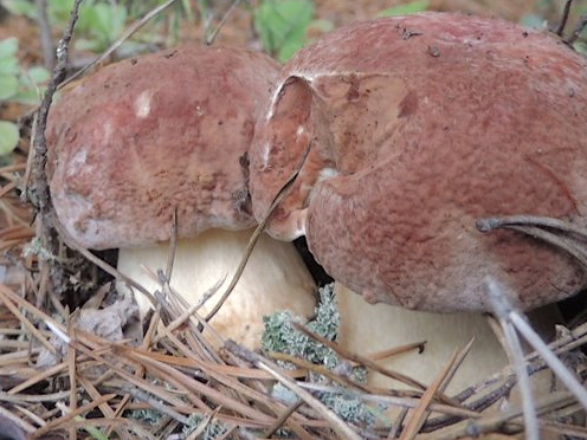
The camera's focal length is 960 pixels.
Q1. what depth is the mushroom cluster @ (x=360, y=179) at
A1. 204 millimetres.

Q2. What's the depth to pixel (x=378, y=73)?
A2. 210 millimetres.

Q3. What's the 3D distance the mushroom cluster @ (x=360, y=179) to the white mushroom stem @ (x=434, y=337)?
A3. 47 millimetres.

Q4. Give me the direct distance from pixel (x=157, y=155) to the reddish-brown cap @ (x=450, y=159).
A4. 76 millimetres.

